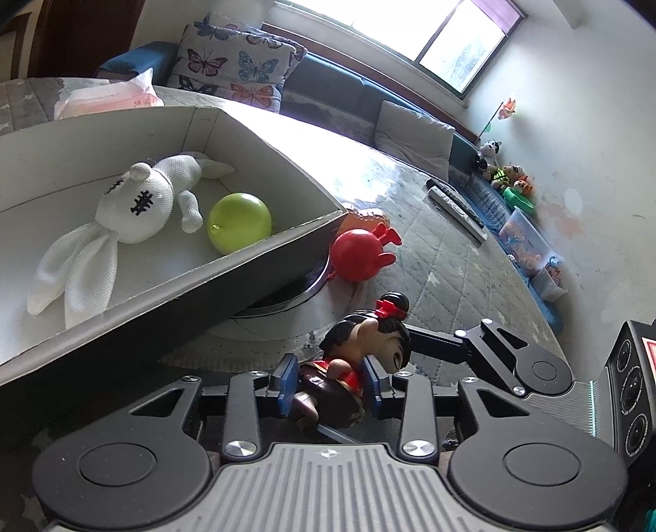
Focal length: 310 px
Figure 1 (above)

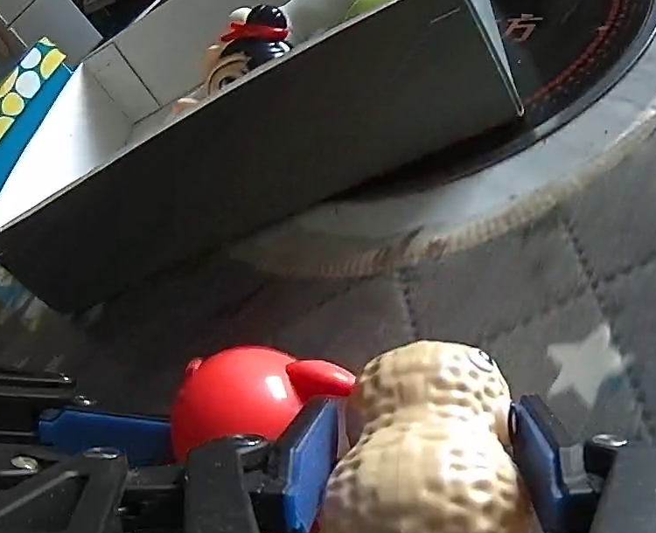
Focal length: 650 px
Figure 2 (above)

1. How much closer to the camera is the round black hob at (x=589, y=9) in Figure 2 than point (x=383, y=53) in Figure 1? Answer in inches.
61.3 inches.
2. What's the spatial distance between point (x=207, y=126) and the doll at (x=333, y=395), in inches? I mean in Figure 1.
Around 10.9 inches.
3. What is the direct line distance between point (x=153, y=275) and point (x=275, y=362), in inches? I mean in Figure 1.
Around 4.0 inches.
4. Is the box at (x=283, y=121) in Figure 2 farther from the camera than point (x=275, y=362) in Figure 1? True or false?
True.
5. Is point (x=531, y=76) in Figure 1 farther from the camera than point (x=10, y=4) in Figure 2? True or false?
False.
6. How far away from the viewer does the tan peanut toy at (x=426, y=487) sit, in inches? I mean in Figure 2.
Around 3.9 inches.
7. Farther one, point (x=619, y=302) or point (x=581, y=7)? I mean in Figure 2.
Point (x=581, y=7).
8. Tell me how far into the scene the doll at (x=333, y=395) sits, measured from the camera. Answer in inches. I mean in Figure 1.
Around 5.6 inches.
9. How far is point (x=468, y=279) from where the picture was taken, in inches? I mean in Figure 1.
Around 16.0 inches.
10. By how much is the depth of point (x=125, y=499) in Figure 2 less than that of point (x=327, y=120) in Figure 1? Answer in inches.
58.6 inches.
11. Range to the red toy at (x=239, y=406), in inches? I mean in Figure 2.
Around 5.6 inches.
